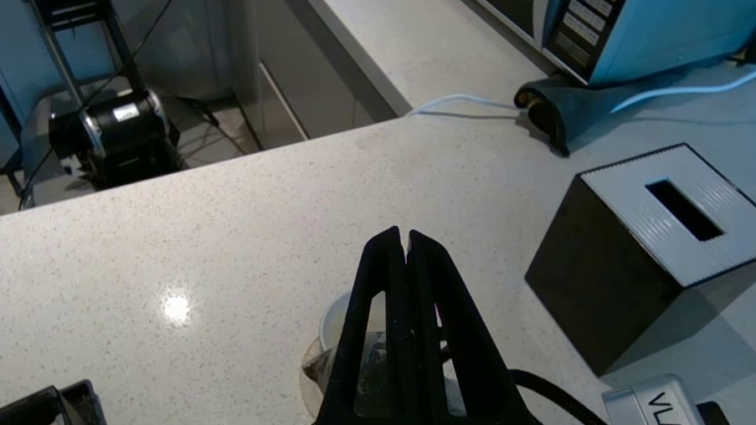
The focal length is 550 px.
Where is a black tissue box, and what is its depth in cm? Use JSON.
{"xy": [658, 245], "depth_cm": 42.6}
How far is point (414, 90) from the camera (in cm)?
80.2
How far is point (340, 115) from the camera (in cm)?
106.9
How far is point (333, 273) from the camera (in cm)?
58.4
